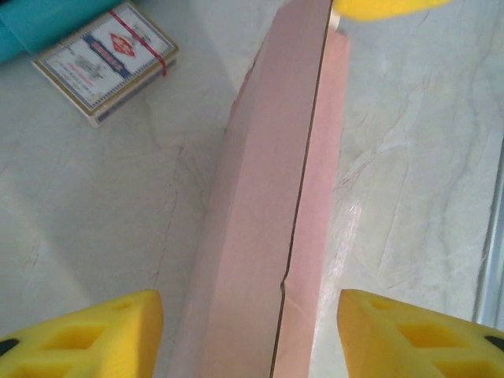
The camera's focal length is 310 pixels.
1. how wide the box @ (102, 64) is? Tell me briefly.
6 centimetres wide.
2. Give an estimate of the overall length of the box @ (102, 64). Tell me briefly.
Roughly 9 centimetres at its longest.
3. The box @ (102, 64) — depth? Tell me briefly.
Roughly 23 centimetres.
